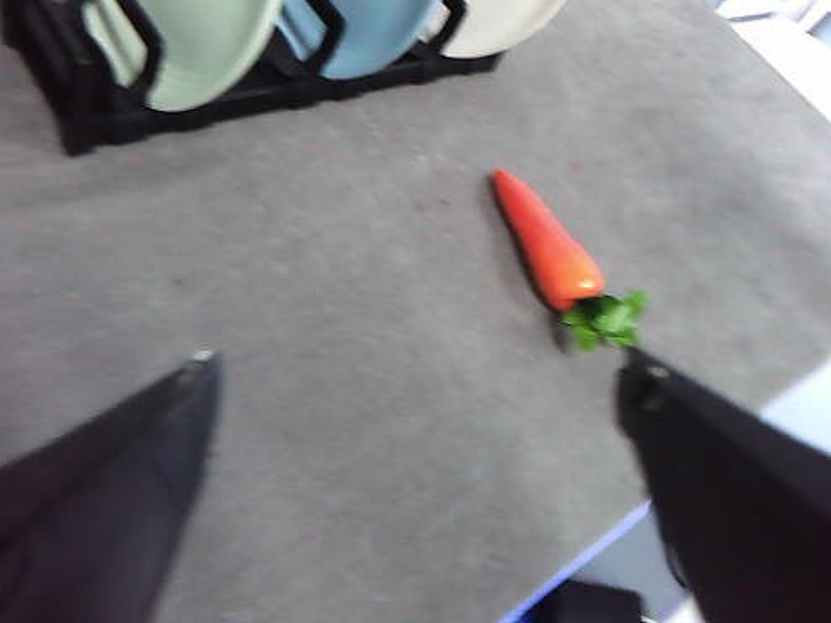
**Would the carrot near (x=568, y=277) get closer to the centre if the camera's view shifted right?**
Yes

**If the gripper's lateral error is its position minus the carrot's, with rightward positive in the camera view, is that error negative or positive?**
Negative

**Within the frame, could more equal-width items be lined up side by side to the left of the rack near (x=98, y=111) than to its right?**
No

